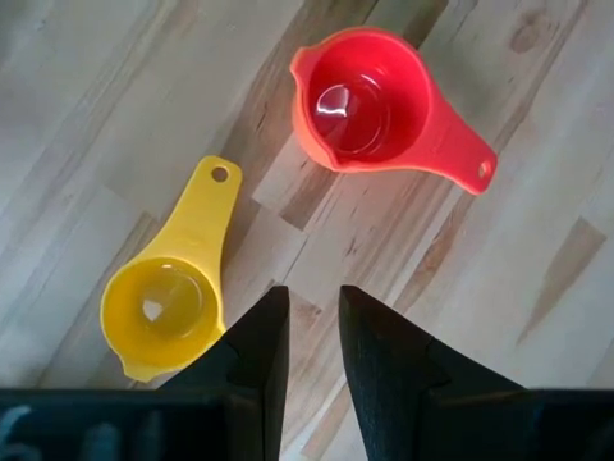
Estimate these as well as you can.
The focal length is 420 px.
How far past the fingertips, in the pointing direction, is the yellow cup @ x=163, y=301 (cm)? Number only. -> 15.3
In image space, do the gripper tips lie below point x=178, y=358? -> nope
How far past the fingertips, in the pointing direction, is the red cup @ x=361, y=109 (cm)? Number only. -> 19.7
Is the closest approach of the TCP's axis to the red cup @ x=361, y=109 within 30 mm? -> nope
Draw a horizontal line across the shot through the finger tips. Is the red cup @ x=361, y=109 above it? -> yep
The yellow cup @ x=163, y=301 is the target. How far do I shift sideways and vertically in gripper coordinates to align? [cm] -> left 9.1, down 8.4
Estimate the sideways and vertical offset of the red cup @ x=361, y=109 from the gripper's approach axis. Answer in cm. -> right 4.4, up 3.9
